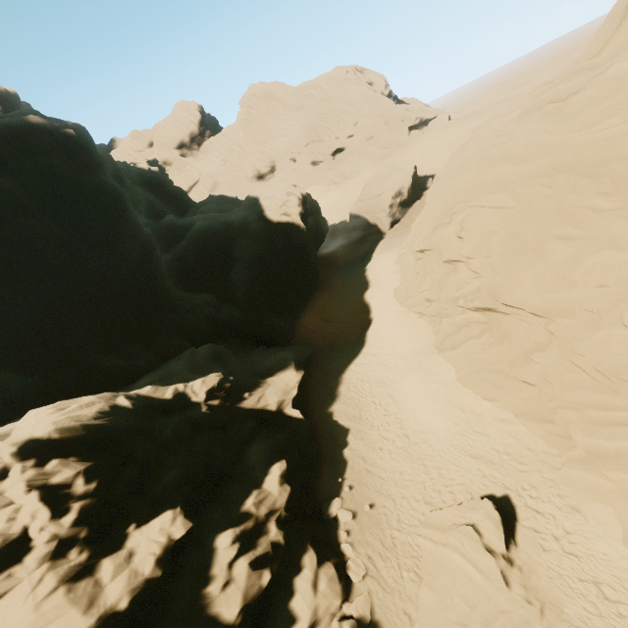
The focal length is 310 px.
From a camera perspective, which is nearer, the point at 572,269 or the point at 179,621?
the point at 179,621

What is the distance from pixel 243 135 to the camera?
72.8m

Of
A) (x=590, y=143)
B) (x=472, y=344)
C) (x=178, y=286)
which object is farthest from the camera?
(x=178, y=286)

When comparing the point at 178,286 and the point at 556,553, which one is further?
the point at 178,286

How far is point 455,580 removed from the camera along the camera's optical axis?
10.7 metres

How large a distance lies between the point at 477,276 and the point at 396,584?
45.3 feet

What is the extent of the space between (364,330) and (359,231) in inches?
819

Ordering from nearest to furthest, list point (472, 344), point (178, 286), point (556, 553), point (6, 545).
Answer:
1. point (6, 545)
2. point (556, 553)
3. point (472, 344)
4. point (178, 286)

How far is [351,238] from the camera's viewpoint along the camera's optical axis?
43.2 meters

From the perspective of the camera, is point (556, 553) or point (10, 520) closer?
point (10, 520)

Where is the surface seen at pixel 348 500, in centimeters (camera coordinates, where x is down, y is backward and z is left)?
(910, -1529, -170)

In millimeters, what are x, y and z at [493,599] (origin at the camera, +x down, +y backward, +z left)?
(9206, -10141, -5783)

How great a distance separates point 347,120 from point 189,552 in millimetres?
68861

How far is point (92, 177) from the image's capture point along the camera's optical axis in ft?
75.8

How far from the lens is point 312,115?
213ft

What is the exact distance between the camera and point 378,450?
1753 cm

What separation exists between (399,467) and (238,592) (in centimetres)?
897

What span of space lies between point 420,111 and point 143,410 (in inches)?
2640

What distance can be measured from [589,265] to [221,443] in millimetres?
17272

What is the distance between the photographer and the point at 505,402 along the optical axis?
15477mm

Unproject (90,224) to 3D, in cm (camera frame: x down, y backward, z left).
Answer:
(-630, -2202, 1565)

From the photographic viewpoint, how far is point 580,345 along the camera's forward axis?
11688 mm

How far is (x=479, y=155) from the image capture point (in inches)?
579
